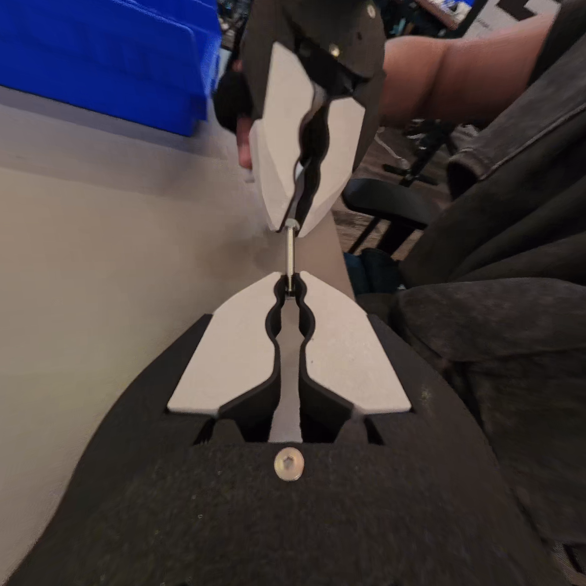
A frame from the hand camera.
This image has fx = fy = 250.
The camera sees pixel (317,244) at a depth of 280 millimetres.
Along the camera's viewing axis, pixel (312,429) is 177 millimetres out.
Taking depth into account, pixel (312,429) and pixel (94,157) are 318 millimetres apart.
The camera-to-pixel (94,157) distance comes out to 241 millimetres.
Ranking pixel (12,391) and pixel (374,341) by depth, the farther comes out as pixel (12,391).
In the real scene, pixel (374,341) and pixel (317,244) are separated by 210 millimetres, point to point.
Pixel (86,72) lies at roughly 240 millimetres from the camera.
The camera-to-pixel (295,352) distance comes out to 204 millimetres.
